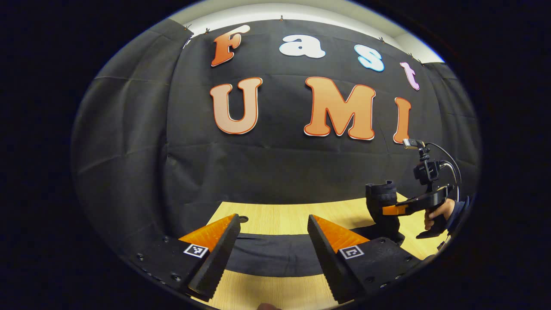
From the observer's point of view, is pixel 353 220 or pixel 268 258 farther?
pixel 353 220

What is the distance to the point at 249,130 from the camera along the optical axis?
2.015 feet

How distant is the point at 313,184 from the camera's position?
0.670 metres

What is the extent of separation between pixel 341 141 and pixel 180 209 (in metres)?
0.996

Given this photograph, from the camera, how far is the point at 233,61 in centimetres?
51.0

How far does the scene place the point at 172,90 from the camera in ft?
1.691

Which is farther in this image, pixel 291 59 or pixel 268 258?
pixel 291 59

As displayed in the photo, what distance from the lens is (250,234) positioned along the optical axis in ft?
1.520

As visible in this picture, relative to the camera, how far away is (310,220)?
13.8cm

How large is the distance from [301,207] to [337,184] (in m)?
0.236

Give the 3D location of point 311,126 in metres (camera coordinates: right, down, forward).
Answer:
(0.161, -0.162, 0.582)

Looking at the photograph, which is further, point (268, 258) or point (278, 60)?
point (278, 60)

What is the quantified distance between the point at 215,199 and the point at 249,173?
0.303 m

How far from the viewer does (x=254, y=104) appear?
577 millimetres

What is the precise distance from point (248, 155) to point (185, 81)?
0.604 meters

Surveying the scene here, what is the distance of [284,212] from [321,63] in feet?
2.778

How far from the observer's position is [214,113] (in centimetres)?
59.7

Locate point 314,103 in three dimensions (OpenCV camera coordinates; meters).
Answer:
(0.177, -0.274, 0.551)

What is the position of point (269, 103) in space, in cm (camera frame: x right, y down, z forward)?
(-2.4, -27.5, 56.5)

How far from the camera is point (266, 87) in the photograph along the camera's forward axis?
0.546 meters

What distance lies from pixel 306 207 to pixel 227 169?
0.462 metres
